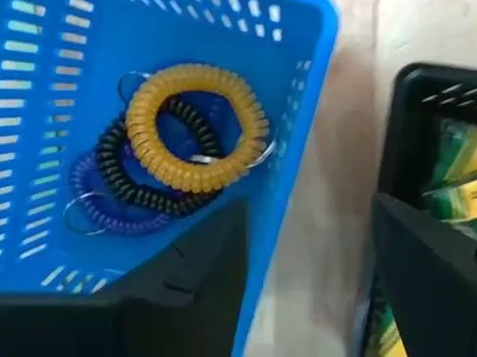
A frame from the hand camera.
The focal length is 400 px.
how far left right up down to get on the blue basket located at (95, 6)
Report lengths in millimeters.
Left: 87 mm, up: 50 mm

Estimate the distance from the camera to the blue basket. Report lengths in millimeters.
168 mm

